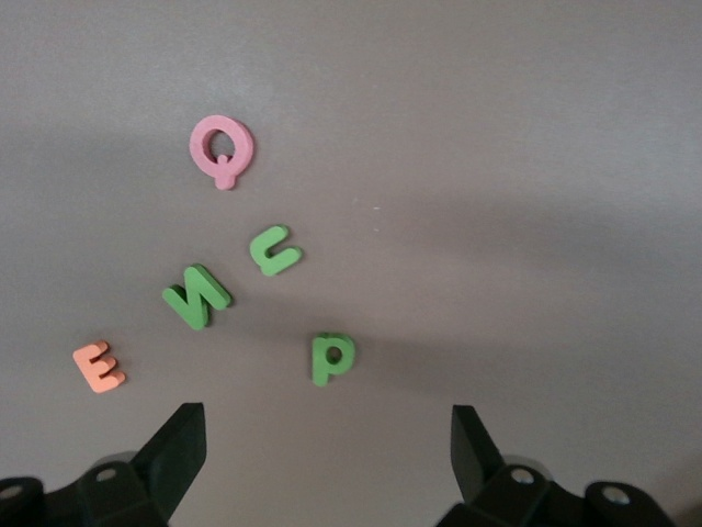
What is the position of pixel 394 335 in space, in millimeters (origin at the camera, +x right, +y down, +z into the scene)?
(24, 41, 257)

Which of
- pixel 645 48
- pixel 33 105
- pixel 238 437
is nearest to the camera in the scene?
pixel 645 48

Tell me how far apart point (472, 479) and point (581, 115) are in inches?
7.45

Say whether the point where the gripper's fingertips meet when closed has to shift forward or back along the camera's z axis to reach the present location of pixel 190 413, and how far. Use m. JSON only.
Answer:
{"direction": "back", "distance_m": 0.024}

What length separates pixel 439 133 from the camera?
0.742 ft

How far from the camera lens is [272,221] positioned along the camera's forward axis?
245mm

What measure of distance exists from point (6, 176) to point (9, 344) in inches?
4.40

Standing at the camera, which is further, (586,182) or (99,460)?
(99,460)

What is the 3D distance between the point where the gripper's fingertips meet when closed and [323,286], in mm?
103

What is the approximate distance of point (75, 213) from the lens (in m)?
0.254

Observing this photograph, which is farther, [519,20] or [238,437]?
[238,437]

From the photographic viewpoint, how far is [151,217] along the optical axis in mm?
251

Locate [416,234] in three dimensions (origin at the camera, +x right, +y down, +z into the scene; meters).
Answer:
(0.035, -0.019, 0.241)

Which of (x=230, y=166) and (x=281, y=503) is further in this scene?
(x=281, y=503)

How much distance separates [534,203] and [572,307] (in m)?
0.066

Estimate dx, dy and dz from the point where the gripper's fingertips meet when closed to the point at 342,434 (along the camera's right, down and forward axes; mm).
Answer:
(3, 46, 113)

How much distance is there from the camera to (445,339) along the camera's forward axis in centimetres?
25.5

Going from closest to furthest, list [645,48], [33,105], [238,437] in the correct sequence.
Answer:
[645,48] → [33,105] → [238,437]

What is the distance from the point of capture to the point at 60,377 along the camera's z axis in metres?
0.284

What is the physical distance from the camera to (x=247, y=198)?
243 mm

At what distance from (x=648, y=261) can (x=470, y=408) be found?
161mm

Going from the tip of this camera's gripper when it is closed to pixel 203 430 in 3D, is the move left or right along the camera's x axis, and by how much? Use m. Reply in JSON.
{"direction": "left", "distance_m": 0.044}

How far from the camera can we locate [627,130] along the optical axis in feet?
0.717

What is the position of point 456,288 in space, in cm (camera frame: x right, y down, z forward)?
(5.9, 1.2, 24.7)

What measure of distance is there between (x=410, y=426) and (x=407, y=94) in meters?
0.199

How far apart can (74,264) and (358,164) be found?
0.187 metres

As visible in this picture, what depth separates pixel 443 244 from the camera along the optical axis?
0.241m
